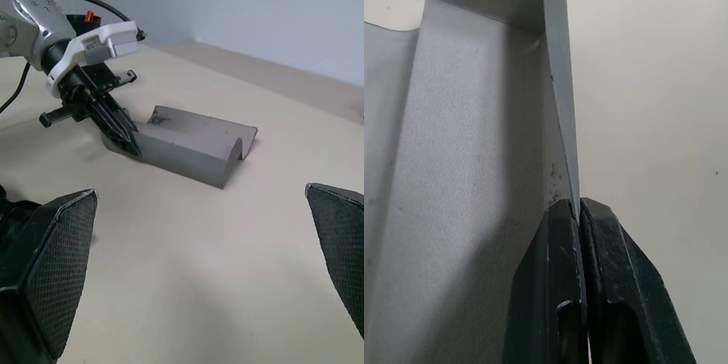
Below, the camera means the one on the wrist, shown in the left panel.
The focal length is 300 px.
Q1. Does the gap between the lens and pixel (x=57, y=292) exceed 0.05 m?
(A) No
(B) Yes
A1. B

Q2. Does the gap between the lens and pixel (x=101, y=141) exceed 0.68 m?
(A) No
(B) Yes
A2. A

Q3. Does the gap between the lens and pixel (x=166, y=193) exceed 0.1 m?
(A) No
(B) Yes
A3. B

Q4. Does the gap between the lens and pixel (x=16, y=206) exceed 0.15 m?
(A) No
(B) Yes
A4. B

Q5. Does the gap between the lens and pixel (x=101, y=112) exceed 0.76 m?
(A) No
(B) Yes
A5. A

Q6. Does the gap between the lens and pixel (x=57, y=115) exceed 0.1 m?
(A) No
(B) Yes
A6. B

